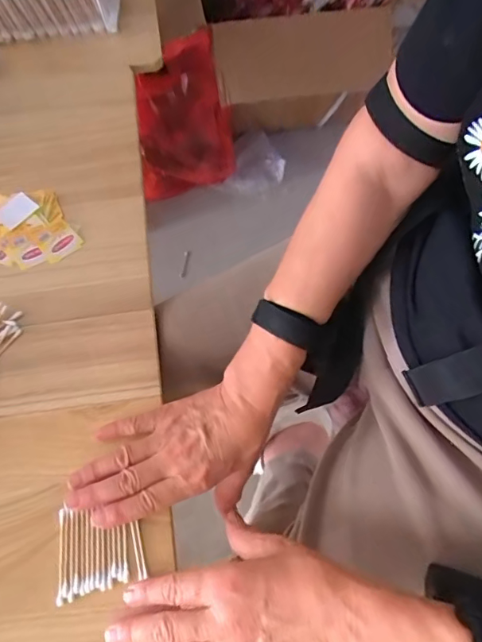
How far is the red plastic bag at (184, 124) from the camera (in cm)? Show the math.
Endpoints: (167, 42), (196, 187)
Physical size ≈ 35.0 cm
Size in the image = sqrt((196 - 167)^2 + (187 - 42)^2) = 148 px
Focal length ≈ 450 px
Distance = focal length * physical size / size in the image = 450 * 35.0 / 148 = 106.4 cm
